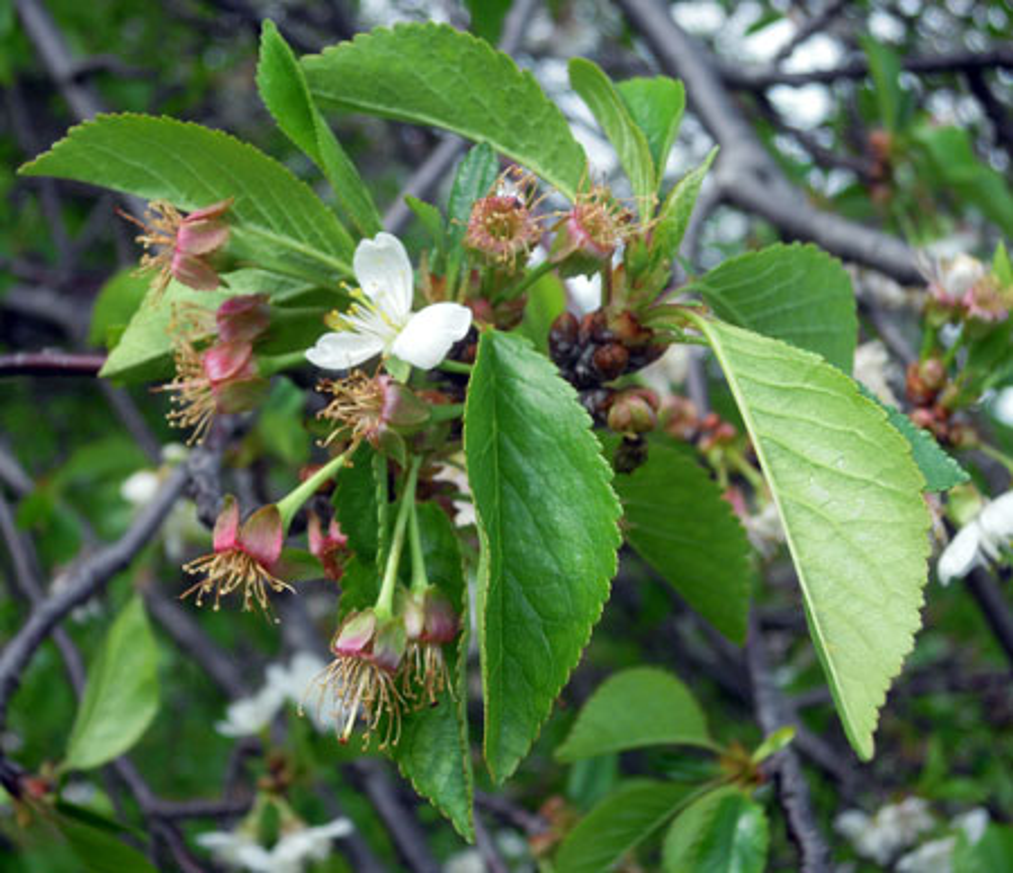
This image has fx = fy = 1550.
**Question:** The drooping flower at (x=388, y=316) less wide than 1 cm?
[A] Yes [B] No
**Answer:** B

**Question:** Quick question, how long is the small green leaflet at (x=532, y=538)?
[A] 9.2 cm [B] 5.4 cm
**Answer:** B

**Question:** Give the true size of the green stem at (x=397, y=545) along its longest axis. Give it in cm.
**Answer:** 2.2 cm

